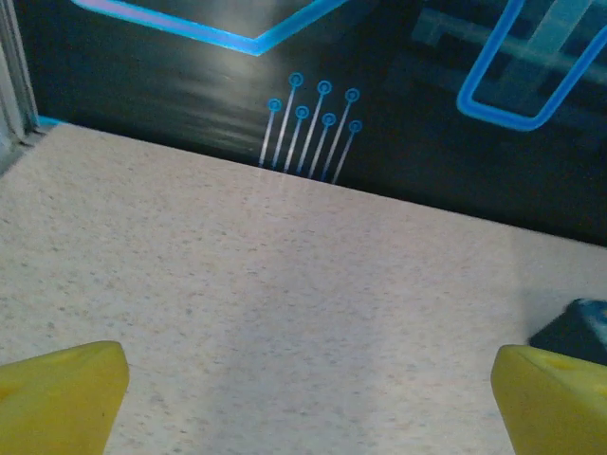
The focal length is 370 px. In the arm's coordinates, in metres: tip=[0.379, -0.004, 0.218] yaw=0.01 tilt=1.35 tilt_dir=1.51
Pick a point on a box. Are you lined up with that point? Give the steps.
Box: at (580, 322)
Where the gripper would land if lowered vertically: below the picture
Error right in the picture ≈ 0.311 m
Error up in the picture ≈ 0.163 m
Picture right, in the arm's axes = (cos(yaw), sin(yaw)) = (cos(0.01), sin(0.01)) = (1.000, 0.010)
Picture up, in the arm's axes = (-sin(yaw), cos(yaw)) = (-0.010, 1.000)
Move = error right × picture right + error up × picture up = 0.311 × (1.000, 0.010) + 0.163 × (-0.010, 1.000) = (0.309, 0.166) m
Target = tip + move = (0.379, -0.004) + (0.309, 0.166) = (0.688, 0.162) m
Distance to move = √(0.309² + 0.166²) = 0.351 m
Lined up (within 0.02 m)? 0.351 ≥ 0.02, so no
